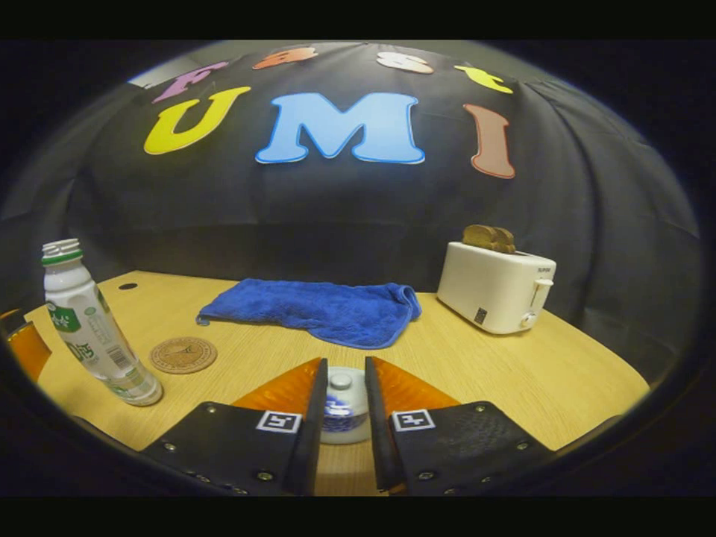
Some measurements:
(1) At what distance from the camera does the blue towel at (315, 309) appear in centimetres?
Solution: 34.5 cm
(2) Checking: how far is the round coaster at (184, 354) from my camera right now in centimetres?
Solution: 18.9 cm
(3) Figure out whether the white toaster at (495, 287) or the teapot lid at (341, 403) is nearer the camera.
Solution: the teapot lid
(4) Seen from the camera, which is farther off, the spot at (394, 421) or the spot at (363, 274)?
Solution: the spot at (363, 274)
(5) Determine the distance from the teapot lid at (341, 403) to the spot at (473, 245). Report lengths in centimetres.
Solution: 41.2 cm
